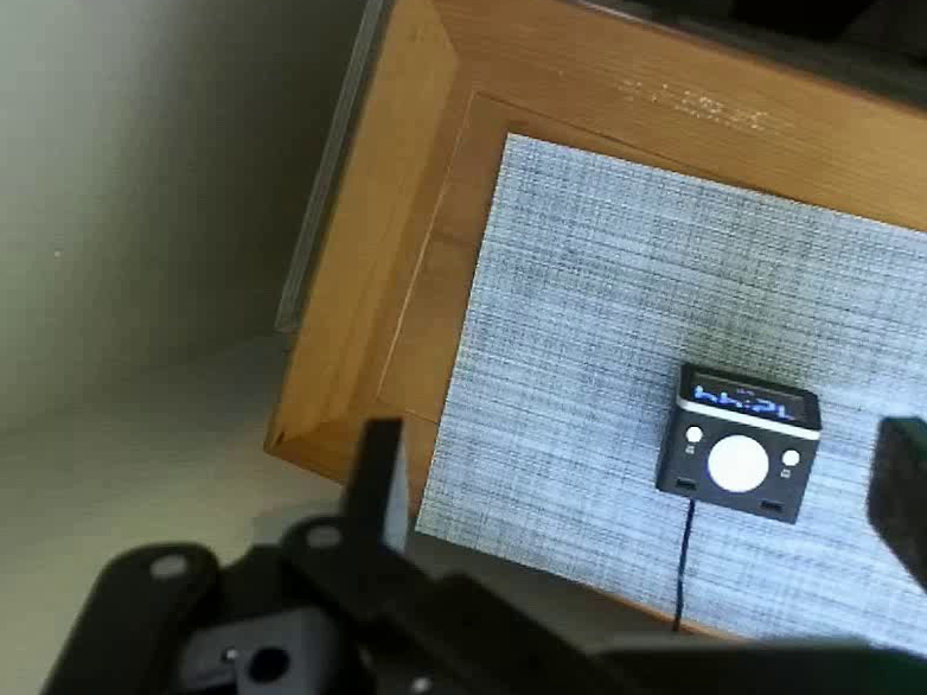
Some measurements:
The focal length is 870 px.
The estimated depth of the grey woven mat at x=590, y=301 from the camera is 26.0 inches.
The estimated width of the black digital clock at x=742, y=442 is 3.7 inches.
